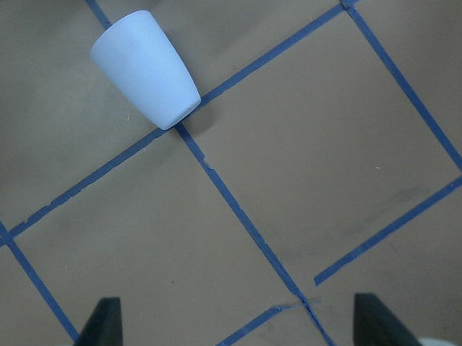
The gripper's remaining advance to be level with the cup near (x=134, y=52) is 22.2 centimeters.
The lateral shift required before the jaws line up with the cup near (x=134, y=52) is 8.5 centimeters left.
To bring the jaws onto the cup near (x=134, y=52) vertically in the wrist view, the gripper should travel 14.9 centimeters up.
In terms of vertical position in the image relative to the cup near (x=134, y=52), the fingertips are further down.
